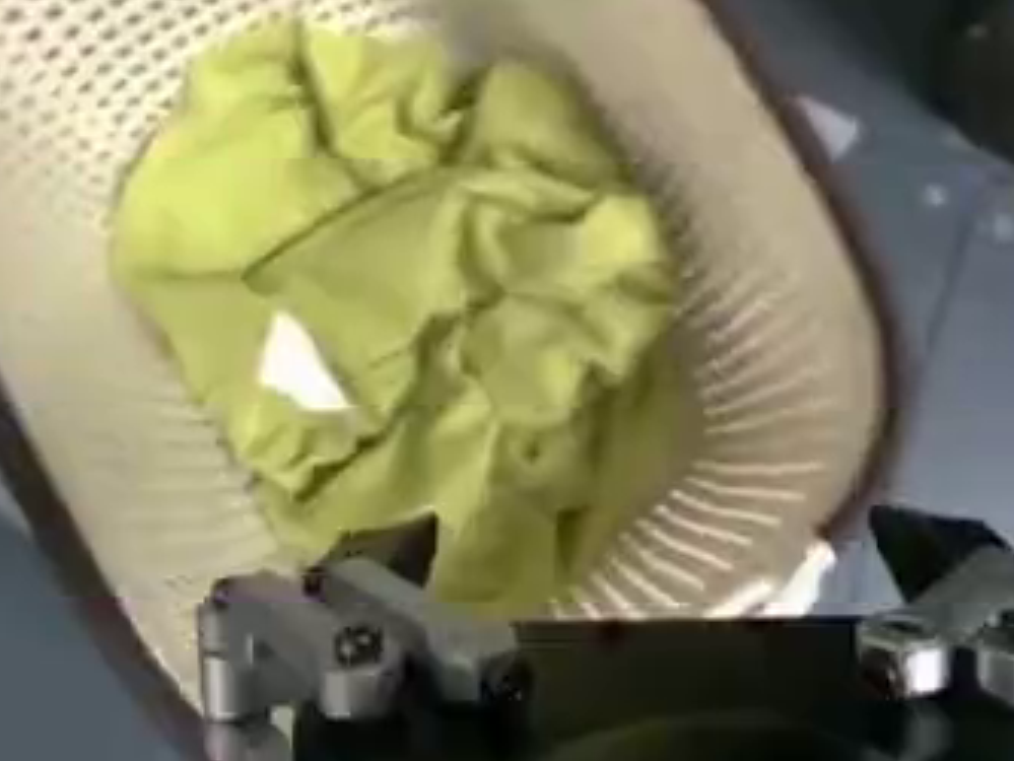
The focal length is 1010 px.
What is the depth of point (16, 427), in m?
0.33
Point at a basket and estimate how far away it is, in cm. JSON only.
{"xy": [13, 92], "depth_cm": 45.1}
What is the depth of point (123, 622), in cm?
31.9
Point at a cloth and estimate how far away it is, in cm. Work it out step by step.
Location: (421, 321)
Opposite edges: (111, 216), (668, 386)
Apparent span = √((668 - 111)² + (386 - 216)²) = 582 px
Physical span ≈ 30.3 cm
Depth = focal length × physical span / apparent span = 1010 × 30.3 / 582 = 52.6 cm
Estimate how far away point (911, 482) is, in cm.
57.6
